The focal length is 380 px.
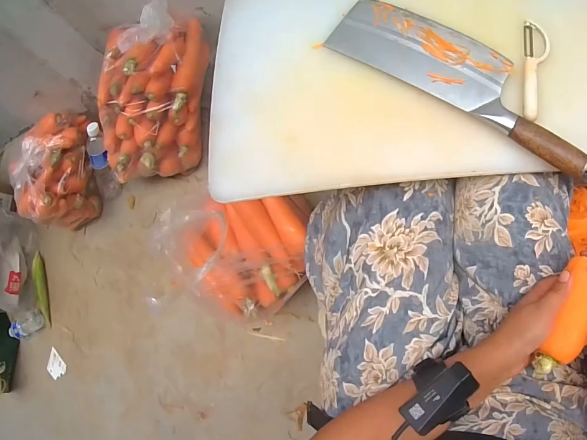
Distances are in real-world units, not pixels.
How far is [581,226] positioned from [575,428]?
1.106 feet

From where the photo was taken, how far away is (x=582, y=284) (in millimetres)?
291

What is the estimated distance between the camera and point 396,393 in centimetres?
35.5

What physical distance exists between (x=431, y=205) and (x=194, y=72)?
60.3cm

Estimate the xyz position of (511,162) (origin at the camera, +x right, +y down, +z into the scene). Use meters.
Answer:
(0.226, -0.066, 0.356)

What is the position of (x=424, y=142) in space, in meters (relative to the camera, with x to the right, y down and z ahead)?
(0.131, -0.081, 0.373)

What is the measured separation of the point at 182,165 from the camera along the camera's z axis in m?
0.86

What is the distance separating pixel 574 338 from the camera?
28.1 centimetres

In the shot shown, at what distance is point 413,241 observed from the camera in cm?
40.3

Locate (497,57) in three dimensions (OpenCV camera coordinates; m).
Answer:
(0.208, -0.189, 0.354)

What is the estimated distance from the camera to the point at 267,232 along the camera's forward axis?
0.69 m

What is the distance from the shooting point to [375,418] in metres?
0.33

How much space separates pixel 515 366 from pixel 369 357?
15.2cm

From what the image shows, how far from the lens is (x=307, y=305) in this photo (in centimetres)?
82.6

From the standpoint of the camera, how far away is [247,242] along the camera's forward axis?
2.332 feet
